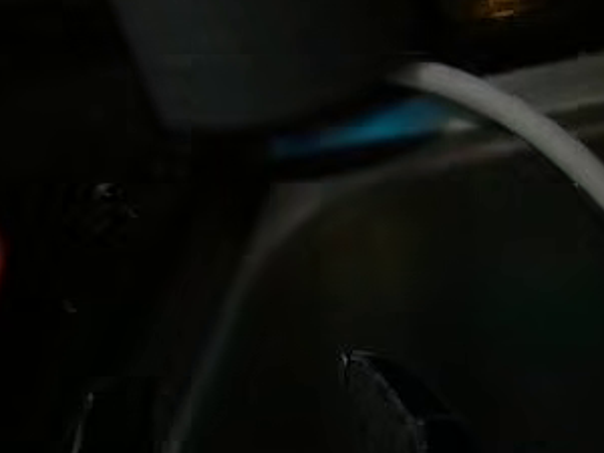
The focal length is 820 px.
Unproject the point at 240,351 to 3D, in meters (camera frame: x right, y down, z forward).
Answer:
(-0.019, 0.038, 0.247)

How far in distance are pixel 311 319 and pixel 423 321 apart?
0.159 ft

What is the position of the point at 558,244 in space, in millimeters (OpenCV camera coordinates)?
(88, 6, 299)

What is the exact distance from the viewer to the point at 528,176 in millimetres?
296

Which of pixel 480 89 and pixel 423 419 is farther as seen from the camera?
pixel 480 89

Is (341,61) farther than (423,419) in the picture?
Yes

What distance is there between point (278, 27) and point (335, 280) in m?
0.09

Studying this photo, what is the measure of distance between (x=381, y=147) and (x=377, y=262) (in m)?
0.04

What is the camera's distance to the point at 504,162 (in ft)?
0.98

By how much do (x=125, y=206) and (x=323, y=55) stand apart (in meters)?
0.08

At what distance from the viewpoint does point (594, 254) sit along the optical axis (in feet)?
0.97

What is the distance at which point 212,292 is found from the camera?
0.831 ft

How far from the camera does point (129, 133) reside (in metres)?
0.33

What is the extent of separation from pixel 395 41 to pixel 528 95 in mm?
52

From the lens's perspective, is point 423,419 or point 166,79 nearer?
point 423,419

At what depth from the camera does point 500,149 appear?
0.30 m

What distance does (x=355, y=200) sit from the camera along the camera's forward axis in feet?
1.00

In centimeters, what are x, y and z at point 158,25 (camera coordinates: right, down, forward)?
(-5.1, -7.2, 28.9)

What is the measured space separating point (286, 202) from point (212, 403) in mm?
100

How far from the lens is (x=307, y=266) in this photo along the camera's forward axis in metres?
0.29

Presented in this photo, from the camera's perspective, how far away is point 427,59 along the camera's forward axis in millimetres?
311
